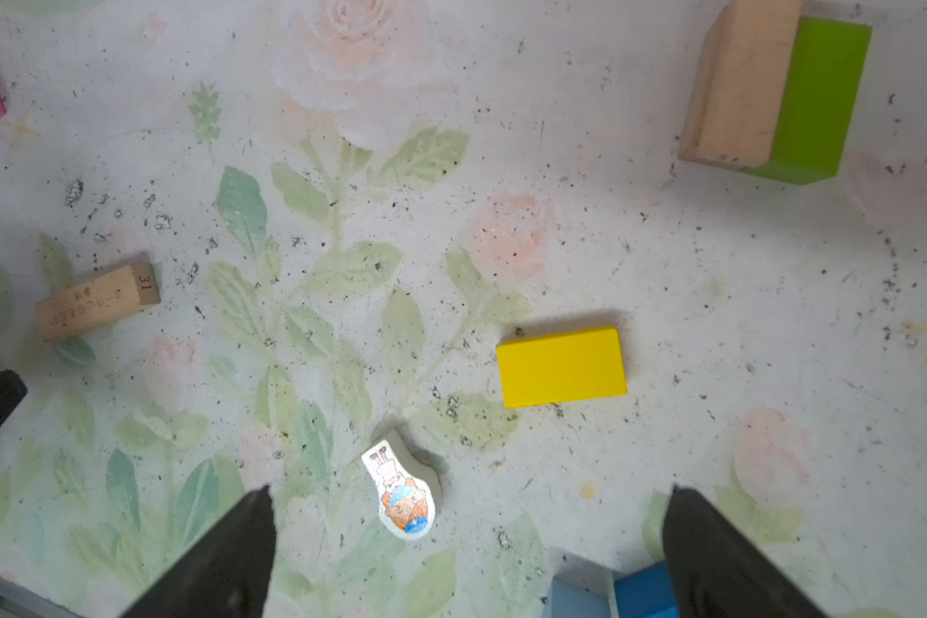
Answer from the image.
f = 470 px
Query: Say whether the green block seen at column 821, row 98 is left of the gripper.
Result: no
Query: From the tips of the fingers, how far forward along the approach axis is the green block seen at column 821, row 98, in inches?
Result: 5.6in
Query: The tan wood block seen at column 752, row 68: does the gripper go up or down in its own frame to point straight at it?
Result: up
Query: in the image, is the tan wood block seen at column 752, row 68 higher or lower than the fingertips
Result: higher
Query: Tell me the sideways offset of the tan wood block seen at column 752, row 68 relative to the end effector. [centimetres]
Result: 11.8cm to the right
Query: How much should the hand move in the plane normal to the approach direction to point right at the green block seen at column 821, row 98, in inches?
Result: 6.0in to the right; 1.9in up
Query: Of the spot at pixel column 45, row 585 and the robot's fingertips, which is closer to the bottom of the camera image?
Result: the spot at pixel column 45, row 585
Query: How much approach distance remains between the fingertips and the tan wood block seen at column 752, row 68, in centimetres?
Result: 14.0cm
